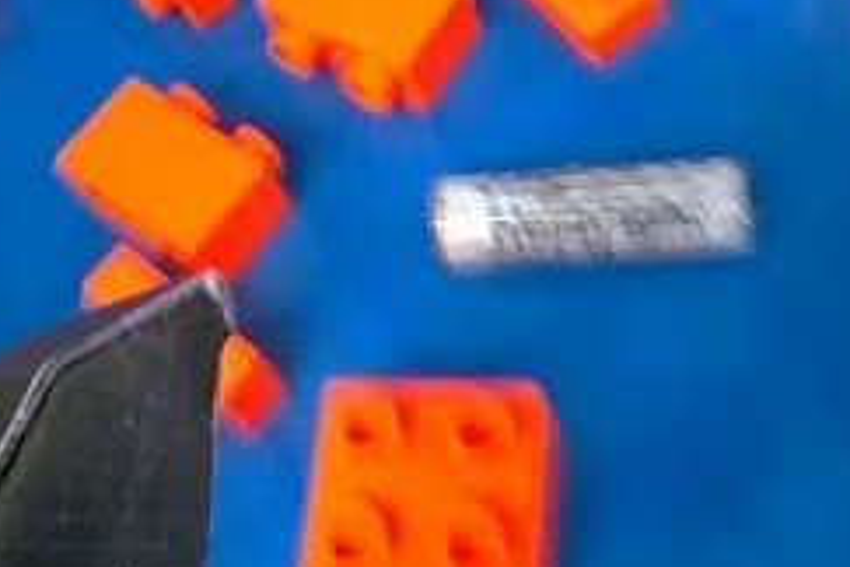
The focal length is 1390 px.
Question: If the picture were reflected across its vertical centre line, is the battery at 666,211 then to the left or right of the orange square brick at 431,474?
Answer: left

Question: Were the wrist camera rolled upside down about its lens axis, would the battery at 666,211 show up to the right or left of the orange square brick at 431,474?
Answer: left

